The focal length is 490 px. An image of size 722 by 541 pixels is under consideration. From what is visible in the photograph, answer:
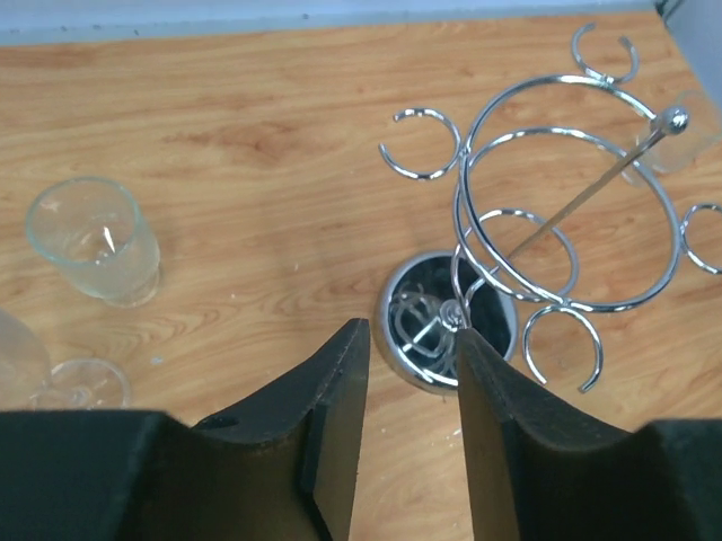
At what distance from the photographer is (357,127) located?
1.807 ft

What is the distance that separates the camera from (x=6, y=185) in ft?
1.51

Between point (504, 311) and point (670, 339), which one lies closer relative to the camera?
point (504, 311)

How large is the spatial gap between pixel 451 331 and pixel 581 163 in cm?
30.5

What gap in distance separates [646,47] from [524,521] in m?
0.86

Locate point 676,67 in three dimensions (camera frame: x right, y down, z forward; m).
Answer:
(0.487, -0.316, 0.701)

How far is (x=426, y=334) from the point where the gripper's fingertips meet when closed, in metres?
0.31

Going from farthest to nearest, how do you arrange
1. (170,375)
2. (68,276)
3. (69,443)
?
1. (170,375)
2. (68,276)
3. (69,443)

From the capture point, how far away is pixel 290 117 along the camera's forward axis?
1.772 ft

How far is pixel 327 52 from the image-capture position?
22.94 inches

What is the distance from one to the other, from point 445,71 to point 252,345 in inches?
16.13

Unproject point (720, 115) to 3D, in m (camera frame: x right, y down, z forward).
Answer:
(0.537, -0.233, 0.670)

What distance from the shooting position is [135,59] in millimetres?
533

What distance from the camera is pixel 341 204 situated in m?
0.51

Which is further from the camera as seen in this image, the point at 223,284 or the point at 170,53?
the point at 170,53

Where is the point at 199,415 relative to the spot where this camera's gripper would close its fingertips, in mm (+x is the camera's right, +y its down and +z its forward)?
(-148, 100, 268)

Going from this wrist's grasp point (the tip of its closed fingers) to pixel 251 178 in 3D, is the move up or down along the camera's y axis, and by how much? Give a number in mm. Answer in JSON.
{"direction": "up", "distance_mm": 112}

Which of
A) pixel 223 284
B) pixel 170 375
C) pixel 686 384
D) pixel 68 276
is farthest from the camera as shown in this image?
pixel 686 384

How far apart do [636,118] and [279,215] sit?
513 mm

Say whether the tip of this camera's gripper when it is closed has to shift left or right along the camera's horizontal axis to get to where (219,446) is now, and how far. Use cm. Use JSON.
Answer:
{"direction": "left", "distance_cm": 2.8}

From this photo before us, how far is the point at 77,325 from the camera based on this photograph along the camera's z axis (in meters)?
0.43

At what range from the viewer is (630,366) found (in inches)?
19.68

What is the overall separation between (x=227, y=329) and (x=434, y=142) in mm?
310

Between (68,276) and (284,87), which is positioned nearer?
(68,276)

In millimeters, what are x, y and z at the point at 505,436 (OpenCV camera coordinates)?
(21, 24, 68)

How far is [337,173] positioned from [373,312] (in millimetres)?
158

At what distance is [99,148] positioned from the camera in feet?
1.60
